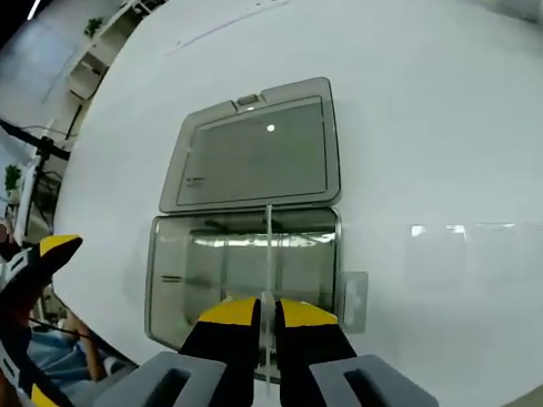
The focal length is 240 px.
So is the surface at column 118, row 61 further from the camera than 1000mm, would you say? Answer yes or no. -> no
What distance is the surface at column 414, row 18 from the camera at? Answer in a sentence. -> From where the picture was taken, the surface at column 414, row 18 is about 18.9cm away.
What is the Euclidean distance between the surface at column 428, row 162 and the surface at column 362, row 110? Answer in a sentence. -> The direct distance between the surface at column 428, row 162 and the surface at column 362, row 110 works out to 7.6cm.
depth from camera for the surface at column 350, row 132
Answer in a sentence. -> The distance from the camera to the surface at column 350, row 132 is 19.2cm.
